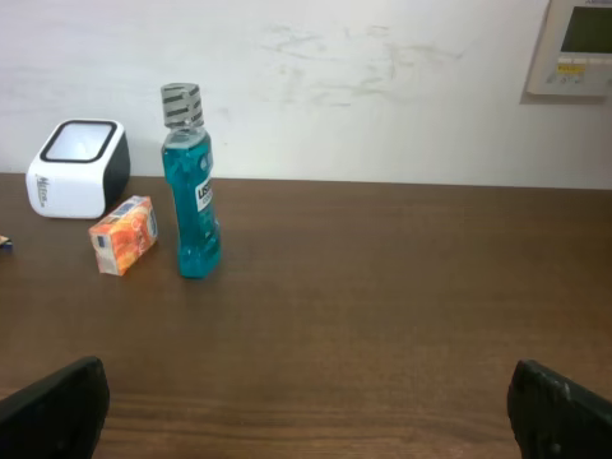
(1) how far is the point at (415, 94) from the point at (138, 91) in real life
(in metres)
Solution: approximately 0.380 m
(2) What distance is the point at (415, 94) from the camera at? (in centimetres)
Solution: approximately 57.0 cm
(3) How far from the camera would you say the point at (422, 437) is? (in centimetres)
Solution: approximately 26.8 cm
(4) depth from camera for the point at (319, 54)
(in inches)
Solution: approximately 21.3 in
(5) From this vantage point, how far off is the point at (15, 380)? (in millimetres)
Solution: approximately 293 mm
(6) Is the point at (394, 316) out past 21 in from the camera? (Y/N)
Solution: N
